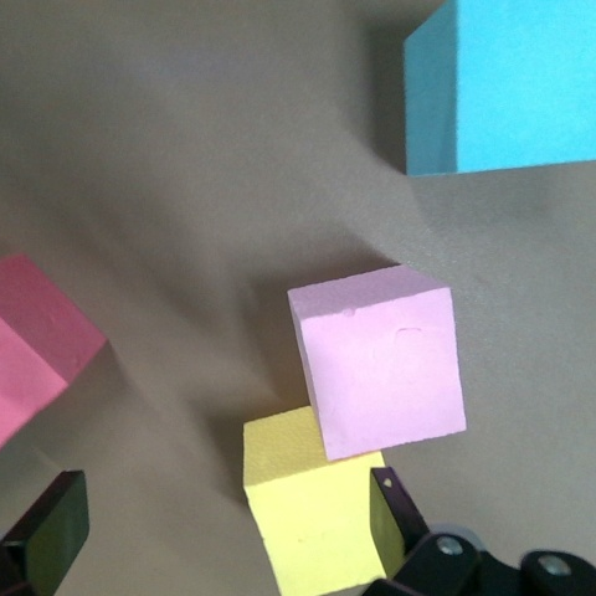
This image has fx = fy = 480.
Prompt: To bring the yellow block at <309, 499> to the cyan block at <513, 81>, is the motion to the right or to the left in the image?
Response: right

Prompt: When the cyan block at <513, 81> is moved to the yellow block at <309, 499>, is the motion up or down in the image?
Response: down

